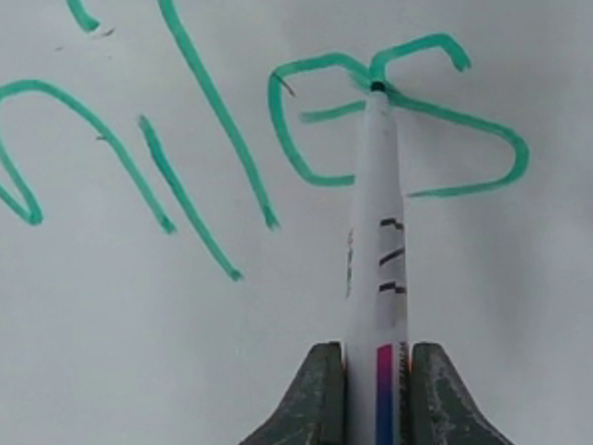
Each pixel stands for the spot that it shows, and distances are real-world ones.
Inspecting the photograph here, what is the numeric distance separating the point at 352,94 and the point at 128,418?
0.151 meters

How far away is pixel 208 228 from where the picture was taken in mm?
220

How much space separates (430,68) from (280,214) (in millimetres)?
56

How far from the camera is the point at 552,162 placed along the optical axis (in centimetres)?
18.3

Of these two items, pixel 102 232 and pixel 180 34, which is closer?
pixel 180 34

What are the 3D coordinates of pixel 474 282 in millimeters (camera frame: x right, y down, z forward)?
(45, 15, 211)

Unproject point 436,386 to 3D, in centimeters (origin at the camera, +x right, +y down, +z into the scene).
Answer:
(1.9, 2.2, 11.2)

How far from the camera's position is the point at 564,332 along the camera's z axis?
214 millimetres

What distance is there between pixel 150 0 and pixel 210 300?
0.088 meters

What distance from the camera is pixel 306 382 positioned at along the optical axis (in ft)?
0.378

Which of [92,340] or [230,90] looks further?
[92,340]

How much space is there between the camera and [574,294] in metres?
0.206

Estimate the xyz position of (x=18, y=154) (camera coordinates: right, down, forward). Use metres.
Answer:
(-0.066, -0.016, 0.218)

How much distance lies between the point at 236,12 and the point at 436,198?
0.060 meters

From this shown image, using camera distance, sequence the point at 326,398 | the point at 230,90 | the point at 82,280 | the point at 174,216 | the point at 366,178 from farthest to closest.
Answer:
the point at 82,280 > the point at 174,216 > the point at 230,90 > the point at 366,178 > the point at 326,398

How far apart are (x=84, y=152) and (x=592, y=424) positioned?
6.04 inches

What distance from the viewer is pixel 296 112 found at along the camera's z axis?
0.191 metres

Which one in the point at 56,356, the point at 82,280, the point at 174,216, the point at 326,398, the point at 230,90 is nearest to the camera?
the point at 326,398

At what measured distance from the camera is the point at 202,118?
0.198 meters

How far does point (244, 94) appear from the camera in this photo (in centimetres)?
19.1

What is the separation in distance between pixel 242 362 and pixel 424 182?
0.089 meters

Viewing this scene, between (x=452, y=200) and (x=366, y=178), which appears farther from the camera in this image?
(x=452, y=200)

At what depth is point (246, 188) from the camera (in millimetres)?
208
